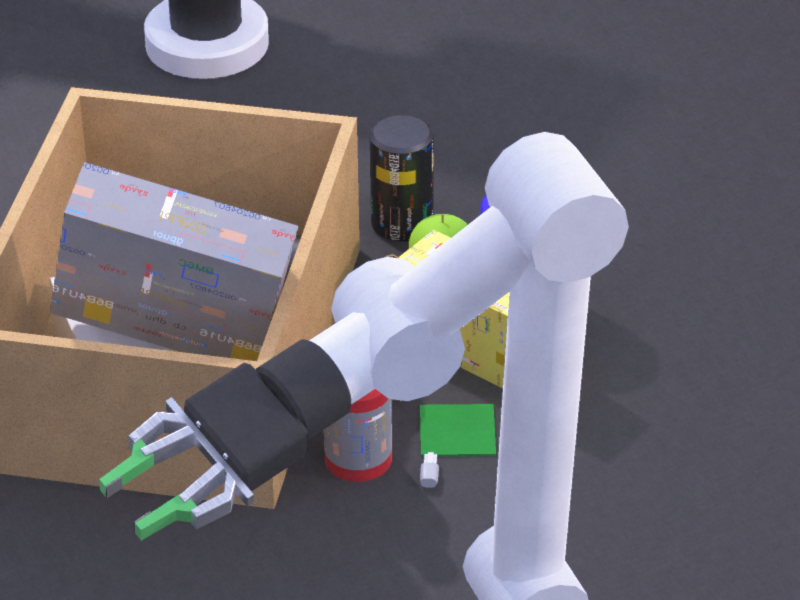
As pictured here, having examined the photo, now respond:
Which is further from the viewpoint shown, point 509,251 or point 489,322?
point 489,322

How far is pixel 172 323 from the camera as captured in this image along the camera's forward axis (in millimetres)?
2532

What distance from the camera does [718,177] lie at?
9.566ft

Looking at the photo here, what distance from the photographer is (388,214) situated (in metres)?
2.81

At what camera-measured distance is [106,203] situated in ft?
8.04

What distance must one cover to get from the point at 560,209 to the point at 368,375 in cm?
22.3

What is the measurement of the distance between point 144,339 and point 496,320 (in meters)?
0.34

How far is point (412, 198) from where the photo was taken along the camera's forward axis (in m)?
2.79

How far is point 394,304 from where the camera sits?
6.743 ft

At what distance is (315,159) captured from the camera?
2.74m

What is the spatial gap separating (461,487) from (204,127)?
483mm

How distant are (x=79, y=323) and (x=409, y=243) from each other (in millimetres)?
370

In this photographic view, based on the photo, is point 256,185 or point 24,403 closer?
point 24,403

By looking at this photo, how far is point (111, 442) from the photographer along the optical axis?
2.50m

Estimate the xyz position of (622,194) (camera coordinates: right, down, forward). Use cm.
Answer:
(24.0, -11.4, 289.3)

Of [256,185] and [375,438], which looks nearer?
[375,438]

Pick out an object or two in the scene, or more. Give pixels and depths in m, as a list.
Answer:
- can (400,176): 2.773 m
- plug (429,470): 2.538 m

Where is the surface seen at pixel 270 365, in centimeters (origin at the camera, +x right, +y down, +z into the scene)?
(-9.8, 5.0, 203.7)
